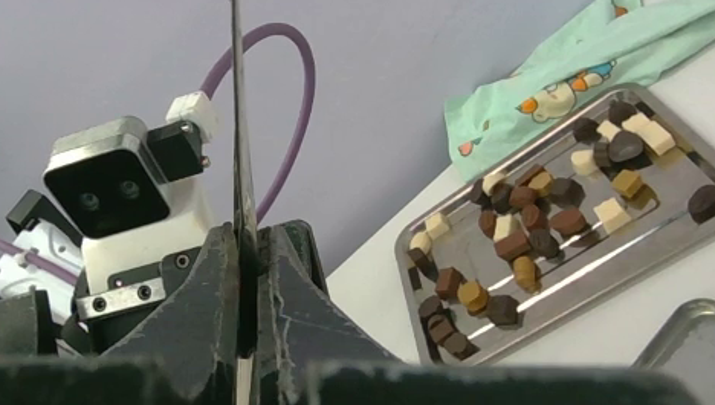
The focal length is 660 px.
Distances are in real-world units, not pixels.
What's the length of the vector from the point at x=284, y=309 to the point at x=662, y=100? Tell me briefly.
Approximately 761 mm.
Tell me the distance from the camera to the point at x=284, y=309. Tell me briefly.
95 mm.
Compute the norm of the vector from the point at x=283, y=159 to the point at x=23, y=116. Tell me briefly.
Roughly 348 mm in a straight line.
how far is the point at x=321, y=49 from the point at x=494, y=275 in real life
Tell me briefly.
357 mm or so.
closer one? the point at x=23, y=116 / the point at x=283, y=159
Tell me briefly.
The nearer one is the point at x=23, y=116.
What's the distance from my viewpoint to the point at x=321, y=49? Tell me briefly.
Looks like 864 mm.
